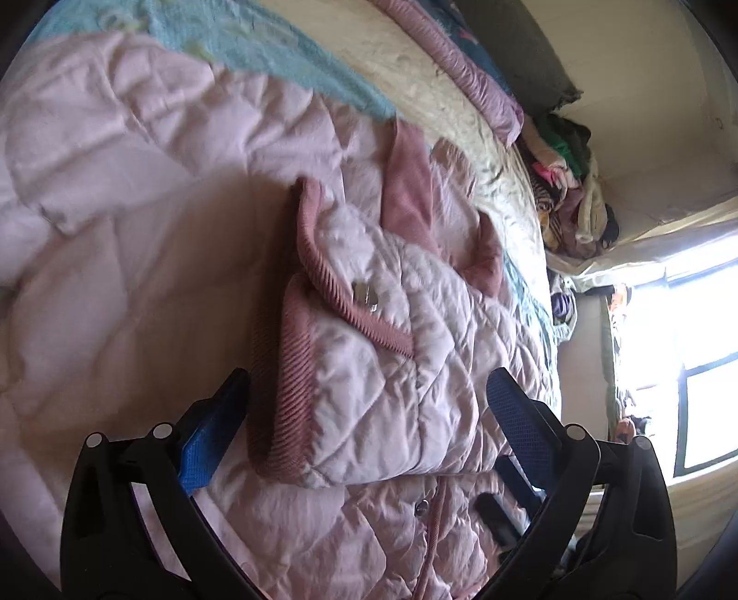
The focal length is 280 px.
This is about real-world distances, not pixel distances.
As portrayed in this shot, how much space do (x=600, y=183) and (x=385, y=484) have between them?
220.3 centimetres

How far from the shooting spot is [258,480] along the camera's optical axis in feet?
0.33

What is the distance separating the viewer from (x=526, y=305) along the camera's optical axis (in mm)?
548

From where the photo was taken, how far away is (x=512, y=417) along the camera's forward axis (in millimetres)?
84

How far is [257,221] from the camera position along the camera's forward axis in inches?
5.32

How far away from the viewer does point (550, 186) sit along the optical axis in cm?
128.2

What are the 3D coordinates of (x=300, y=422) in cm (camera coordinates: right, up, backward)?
(-2.3, -4.2, -8.5)

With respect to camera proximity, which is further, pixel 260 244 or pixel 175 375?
pixel 260 244

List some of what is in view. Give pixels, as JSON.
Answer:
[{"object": "jacket", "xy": [116, 277]}]

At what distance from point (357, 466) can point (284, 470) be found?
29 mm

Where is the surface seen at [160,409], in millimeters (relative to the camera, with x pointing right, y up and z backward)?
(-81, -45, -82)

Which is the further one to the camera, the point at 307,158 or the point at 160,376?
the point at 307,158

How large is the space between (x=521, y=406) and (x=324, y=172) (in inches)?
6.87

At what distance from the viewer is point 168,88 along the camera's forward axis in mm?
97

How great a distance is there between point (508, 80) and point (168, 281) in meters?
1.92

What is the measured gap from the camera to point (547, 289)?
0.79m

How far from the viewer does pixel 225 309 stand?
0.374 ft

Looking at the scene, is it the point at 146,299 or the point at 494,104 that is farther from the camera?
the point at 494,104
